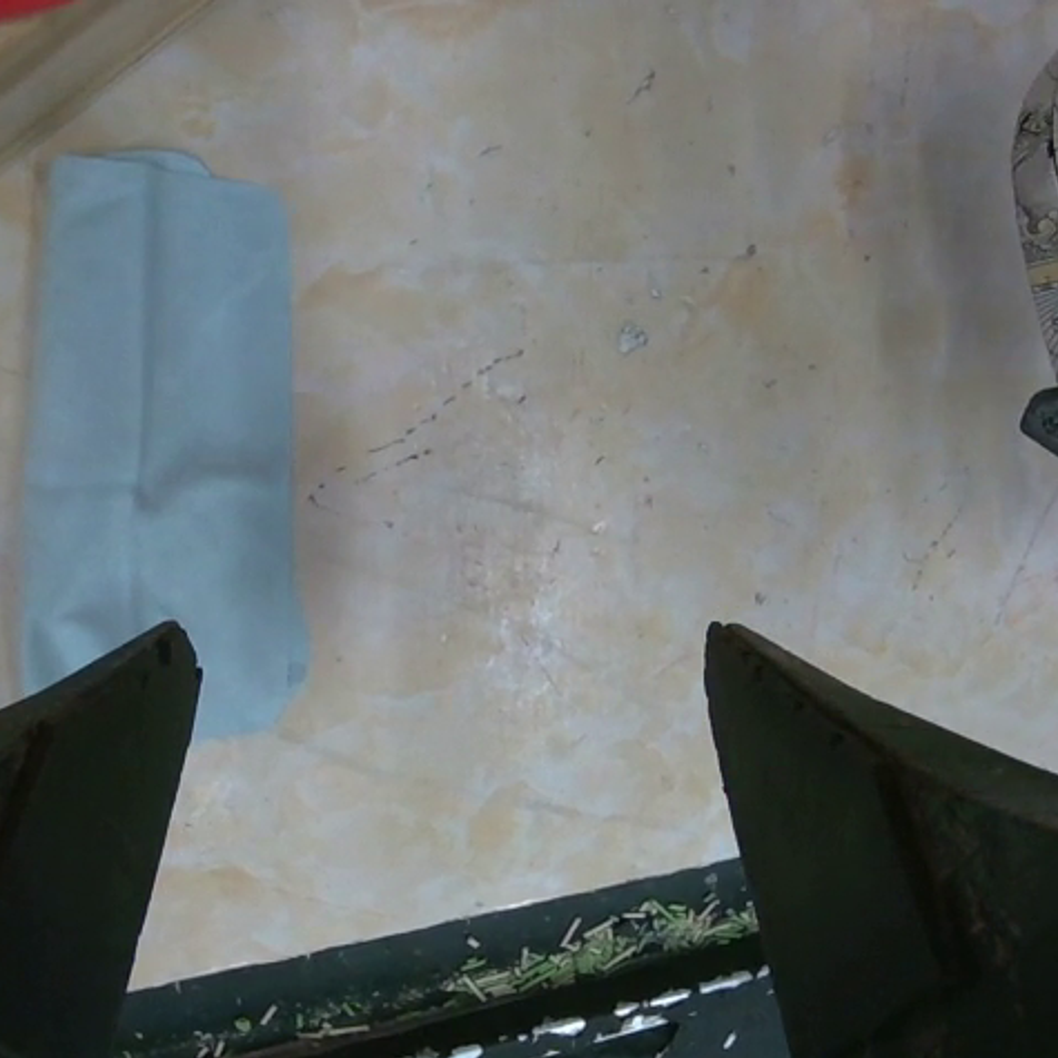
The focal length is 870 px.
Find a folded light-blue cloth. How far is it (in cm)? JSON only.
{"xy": [157, 424], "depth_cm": 20.2}
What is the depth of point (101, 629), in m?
0.21
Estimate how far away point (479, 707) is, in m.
0.24
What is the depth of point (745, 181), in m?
0.24
